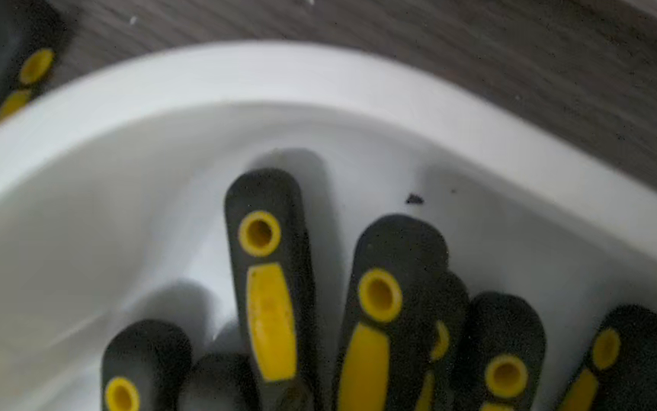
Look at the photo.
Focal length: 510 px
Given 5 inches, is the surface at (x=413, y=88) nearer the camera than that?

Yes.

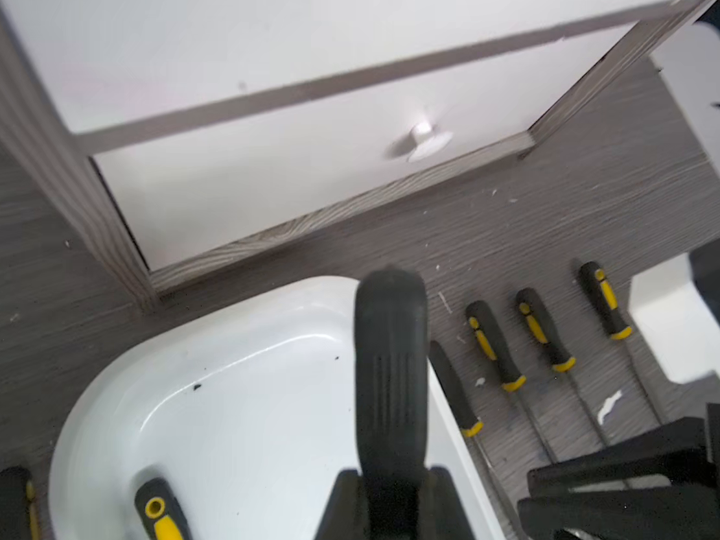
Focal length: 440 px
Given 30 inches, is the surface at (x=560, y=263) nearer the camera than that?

Yes.

